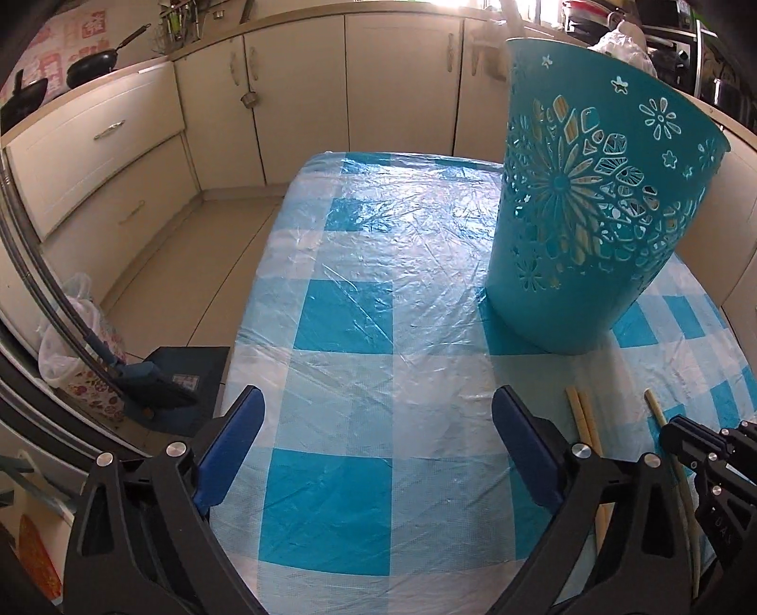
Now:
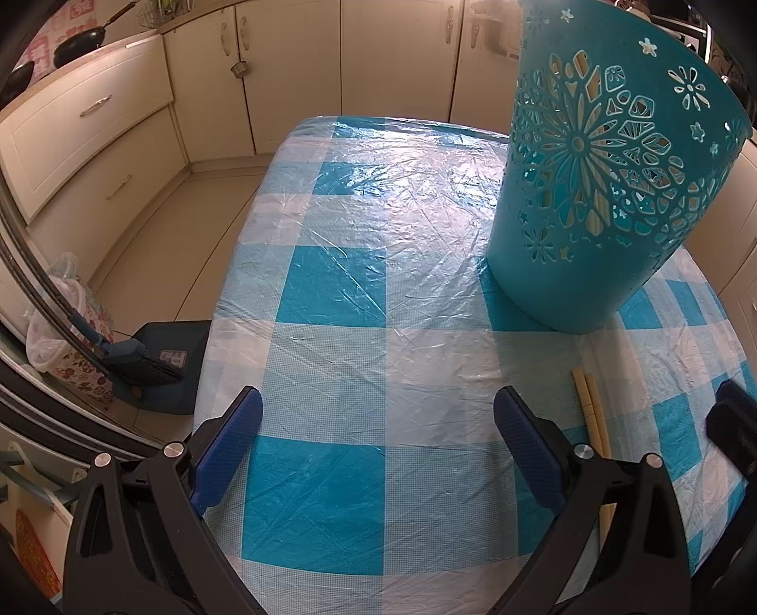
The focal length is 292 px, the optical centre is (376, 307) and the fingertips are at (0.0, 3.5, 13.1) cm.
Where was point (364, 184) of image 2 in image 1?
[371, 220]
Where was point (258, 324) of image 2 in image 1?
[277, 351]
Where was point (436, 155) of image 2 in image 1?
[439, 190]
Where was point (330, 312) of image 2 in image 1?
[343, 340]
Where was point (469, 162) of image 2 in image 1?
[470, 195]
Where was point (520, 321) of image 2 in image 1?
[516, 345]
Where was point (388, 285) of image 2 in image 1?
[394, 315]
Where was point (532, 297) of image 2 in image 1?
[526, 323]
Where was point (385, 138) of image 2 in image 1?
[391, 174]
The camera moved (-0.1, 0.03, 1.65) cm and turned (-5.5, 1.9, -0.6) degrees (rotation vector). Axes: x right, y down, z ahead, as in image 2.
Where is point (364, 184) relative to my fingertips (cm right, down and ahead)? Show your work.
Match in image 1: (371, 220)
Lens distortion: small
Without the rotation = (371, 220) rotated by (5.5, -1.9, 0.6) degrees = (362, 188)
Disparity in y = 188 - 184 = 4 px, too small to triangulate
Depth ≈ 21.5 cm
Right of the camera ≈ -1.0 cm
Down from the camera ≈ -9.7 cm
Offset = (right, down, depth) - fingertips = (-1.0, -9.7, 21.5) - (0.0, 3.5, 13.1) = (-1.0, -13.2, 8.4) cm
Would closing now pinch that exact spot? no
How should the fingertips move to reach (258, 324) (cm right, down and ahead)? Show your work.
Match in image 1: (277, 351)
Lens distortion: small
Without the rotation = (277, 351) rotated by (5.5, -1.9, 0.6) degrees = (267, 322)
Disparity in x = 267 - 258 = 9 px, too small to triangulate
Depth ≈ 13.8 cm
Right of the camera ≈ -5.9 cm
Down from the camera ≈ 0.9 cm
Offset = (right, down, depth) - fingertips = (-5.9, 0.9, 13.8) - (0.0, 3.5, 13.1) = (-5.9, -2.6, 0.7) cm
Would closing now pinch that exact spot? no
